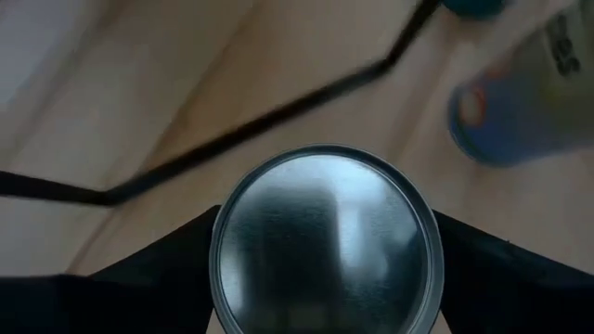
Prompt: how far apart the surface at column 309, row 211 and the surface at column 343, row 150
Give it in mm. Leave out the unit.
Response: 21

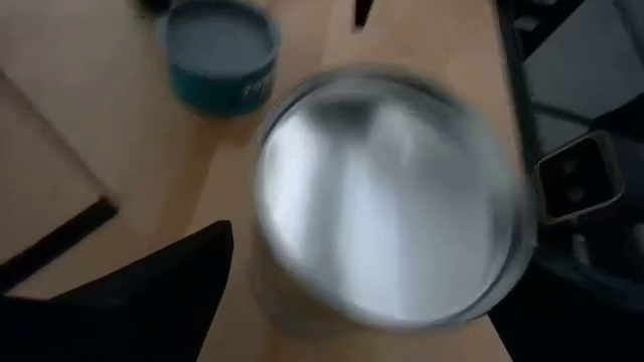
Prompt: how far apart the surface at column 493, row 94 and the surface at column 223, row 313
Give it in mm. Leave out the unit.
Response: 258

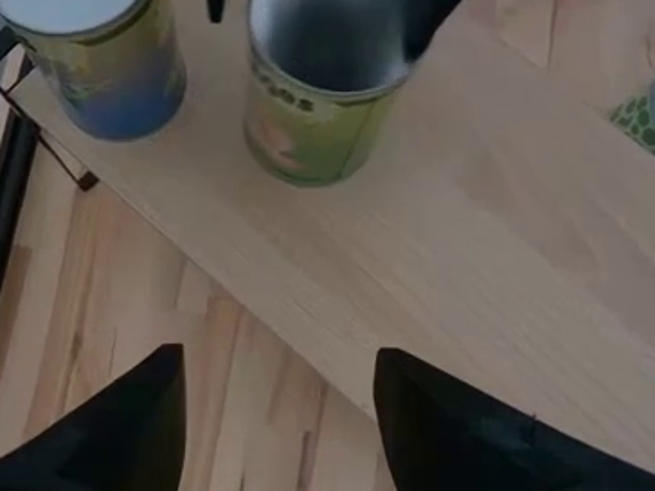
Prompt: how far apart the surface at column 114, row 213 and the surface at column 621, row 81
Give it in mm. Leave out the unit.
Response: 411

